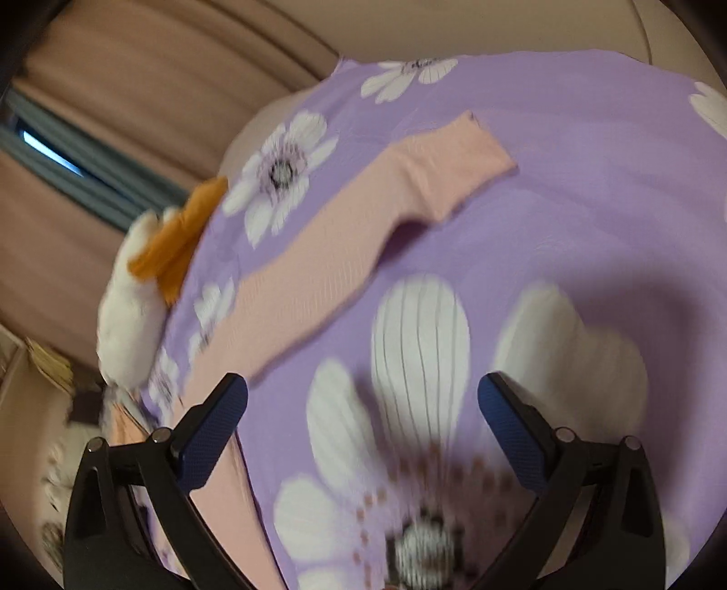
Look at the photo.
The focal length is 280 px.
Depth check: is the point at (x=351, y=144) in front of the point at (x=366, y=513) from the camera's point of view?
nope

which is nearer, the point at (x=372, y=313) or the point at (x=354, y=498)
the point at (x=354, y=498)

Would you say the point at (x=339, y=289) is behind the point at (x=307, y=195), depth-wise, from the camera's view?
nope

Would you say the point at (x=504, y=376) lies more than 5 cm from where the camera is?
yep

